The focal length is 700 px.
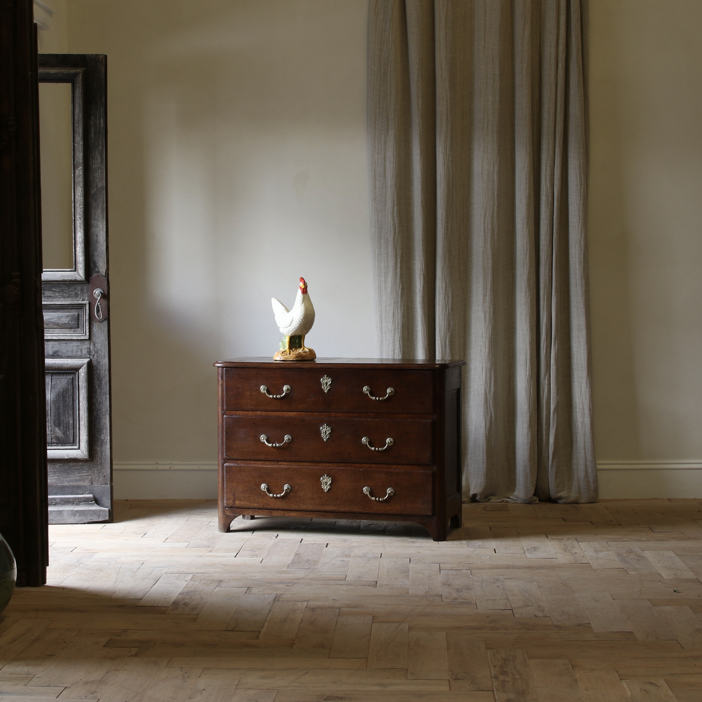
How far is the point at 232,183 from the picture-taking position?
3.53 metres

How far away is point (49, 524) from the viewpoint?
3047mm

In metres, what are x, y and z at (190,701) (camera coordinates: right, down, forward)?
(-0.35, 0.78, 1.56)

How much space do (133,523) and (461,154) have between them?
89.8 inches

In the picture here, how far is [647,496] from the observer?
345cm

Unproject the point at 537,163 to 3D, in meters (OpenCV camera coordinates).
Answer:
(0.89, -0.90, 3.37)

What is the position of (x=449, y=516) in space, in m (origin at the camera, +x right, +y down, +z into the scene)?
(0.40, 0.67, 2.86)

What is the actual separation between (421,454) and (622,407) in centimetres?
126

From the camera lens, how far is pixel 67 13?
3.52 m

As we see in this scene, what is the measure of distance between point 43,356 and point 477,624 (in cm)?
158

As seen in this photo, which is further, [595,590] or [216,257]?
[216,257]

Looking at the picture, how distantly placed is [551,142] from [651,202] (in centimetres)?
59

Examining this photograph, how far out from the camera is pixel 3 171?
7.21 feet

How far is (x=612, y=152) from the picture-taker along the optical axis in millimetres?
3414

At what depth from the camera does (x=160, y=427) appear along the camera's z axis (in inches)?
141

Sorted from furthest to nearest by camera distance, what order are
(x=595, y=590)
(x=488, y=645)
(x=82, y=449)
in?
(x=82, y=449), (x=595, y=590), (x=488, y=645)

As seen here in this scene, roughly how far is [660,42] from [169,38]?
7.89ft

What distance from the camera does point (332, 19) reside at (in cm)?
347

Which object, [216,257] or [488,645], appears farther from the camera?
[216,257]

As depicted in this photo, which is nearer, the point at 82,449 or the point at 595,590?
the point at 595,590

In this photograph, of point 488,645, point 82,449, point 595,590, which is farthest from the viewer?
point 82,449

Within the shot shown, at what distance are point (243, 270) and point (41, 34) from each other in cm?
146

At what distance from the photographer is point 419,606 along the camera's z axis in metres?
2.10
